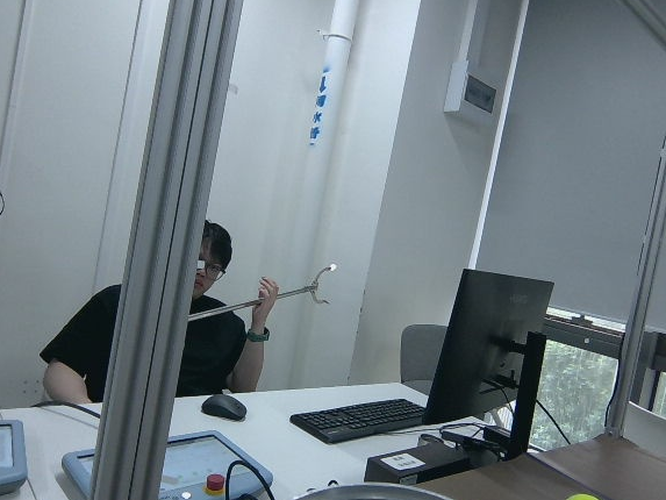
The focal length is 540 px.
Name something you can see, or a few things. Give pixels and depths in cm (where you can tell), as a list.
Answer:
- grabber stick (273, 299)
- seated person (214, 356): 166.5 cm
- monitor (502, 338): 122.4 cm
- keyboard (356, 420): 134.6 cm

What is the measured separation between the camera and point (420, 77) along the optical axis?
258.0 cm

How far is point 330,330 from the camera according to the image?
2582mm

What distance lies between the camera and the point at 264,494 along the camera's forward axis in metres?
0.91

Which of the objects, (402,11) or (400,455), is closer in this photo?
(400,455)

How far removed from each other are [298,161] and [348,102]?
0.39m

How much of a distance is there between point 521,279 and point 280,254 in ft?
5.74

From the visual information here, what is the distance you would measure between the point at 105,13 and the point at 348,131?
3.897ft

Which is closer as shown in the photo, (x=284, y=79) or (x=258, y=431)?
(x=258, y=431)

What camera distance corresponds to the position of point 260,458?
1.07 meters

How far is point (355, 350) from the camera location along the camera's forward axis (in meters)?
2.47

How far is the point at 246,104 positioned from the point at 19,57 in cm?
96.6

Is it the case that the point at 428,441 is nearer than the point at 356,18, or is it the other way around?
the point at 428,441

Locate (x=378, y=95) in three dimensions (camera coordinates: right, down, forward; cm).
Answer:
(21.8, -74.0, 260.6)

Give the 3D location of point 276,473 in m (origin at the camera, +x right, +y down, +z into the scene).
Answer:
(-0.108, 0.423, 1.012)

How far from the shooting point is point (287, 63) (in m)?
2.75

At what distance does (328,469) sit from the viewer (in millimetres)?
1076

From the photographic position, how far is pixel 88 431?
41.33 inches
